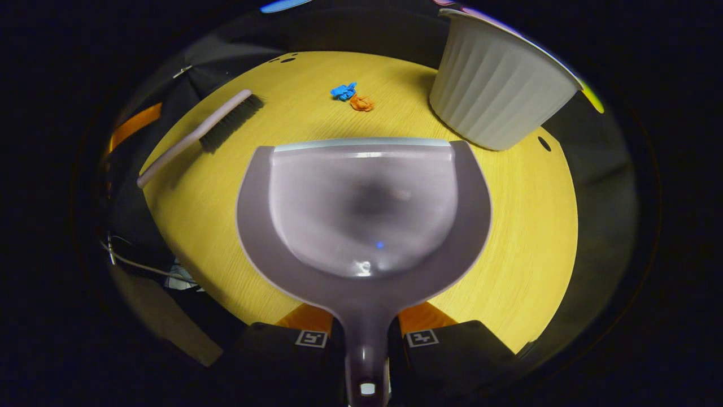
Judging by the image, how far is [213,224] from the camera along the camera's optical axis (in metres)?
0.156

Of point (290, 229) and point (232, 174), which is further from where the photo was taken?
point (232, 174)

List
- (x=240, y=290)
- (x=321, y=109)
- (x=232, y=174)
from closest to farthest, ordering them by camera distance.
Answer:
1. (x=240, y=290)
2. (x=232, y=174)
3. (x=321, y=109)

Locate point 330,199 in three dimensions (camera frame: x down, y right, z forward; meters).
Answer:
(-0.008, -0.026, 0.148)

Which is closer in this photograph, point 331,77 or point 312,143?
point 312,143

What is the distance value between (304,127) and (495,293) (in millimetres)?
322

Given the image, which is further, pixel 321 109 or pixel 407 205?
pixel 321 109

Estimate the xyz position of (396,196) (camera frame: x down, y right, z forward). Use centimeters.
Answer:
(-1.0, 2.8, 14.7)

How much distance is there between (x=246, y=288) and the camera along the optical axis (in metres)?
0.136

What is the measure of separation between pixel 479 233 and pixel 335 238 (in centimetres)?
10.8

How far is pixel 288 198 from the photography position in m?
0.148

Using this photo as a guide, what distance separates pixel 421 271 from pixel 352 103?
0.250 meters

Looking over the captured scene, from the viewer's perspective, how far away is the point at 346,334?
7.6 cm

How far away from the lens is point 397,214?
0.473 feet

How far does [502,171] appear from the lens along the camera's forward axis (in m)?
0.190

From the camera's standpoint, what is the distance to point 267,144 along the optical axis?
0.195 metres

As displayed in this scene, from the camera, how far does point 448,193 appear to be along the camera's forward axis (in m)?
0.145

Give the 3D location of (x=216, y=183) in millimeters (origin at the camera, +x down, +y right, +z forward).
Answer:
(-36, -186, 174)

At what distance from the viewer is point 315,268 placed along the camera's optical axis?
0.439 feet

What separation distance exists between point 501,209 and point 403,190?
0.136 metres

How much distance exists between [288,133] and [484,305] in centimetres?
32.7

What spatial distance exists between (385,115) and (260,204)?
7.90 inches

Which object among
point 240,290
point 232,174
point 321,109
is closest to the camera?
point 240,290
